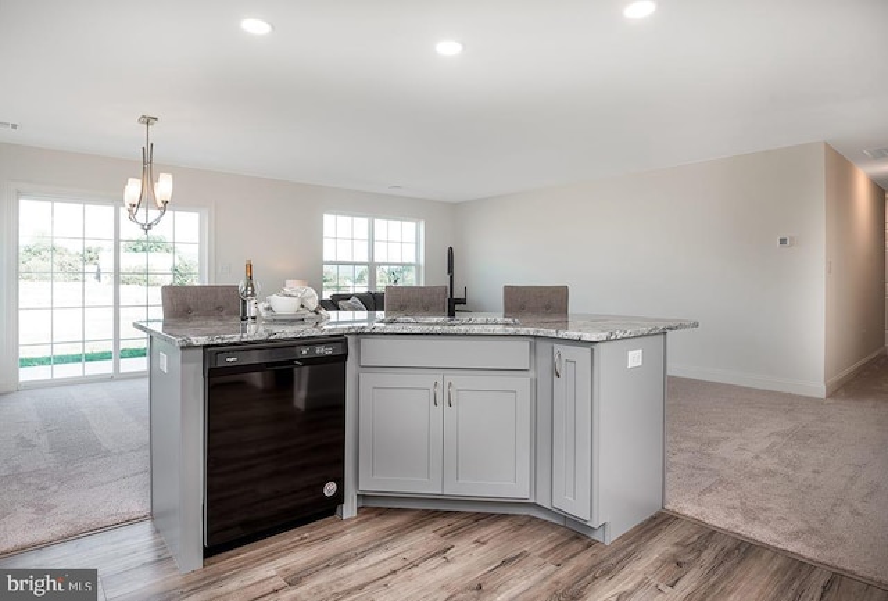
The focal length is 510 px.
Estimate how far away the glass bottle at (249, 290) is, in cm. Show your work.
Edge pixels: (248, 259), (248, 320)
Actual size ≈ 30.6 cm
Size in the image = 320 − 259 = 61 px
Depth = focal length × actual size / size in the image = 510 × 30.6 / 61 = 255.8 cm
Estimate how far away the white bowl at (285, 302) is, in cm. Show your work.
Edge pixels: (266, 299), (301, 304)
Actual size ≈ 17.1 cm
Size in the image = √((301 − 266)² + (304 − 299)²) = 35 px
Depth = focal length × actual size / size in the image = 510 × 17.1 / 35 = 249.2 cm
